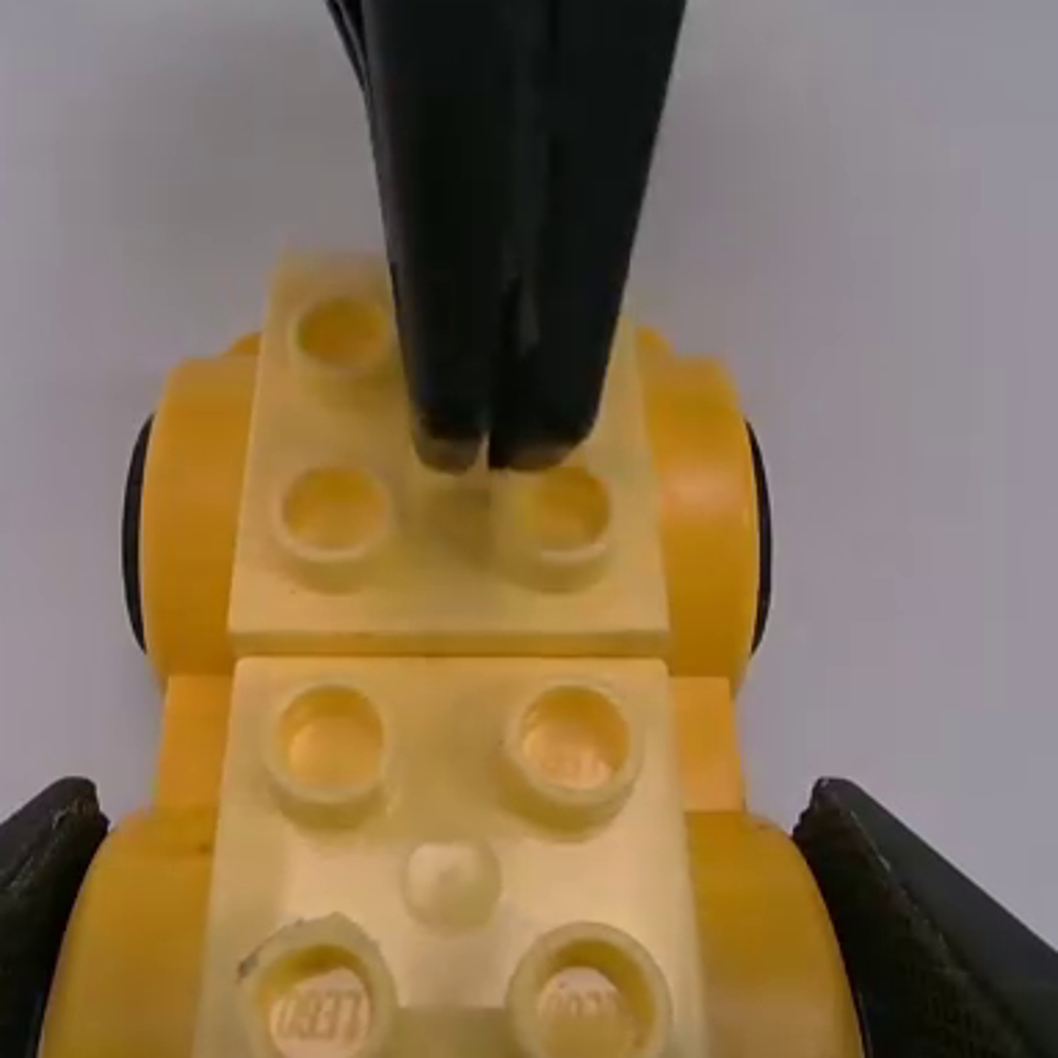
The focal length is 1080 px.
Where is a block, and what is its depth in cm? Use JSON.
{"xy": [454, 921], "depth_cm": 6.7}
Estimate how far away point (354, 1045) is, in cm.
6.3
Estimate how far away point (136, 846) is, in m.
0.078
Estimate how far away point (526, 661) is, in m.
0.078
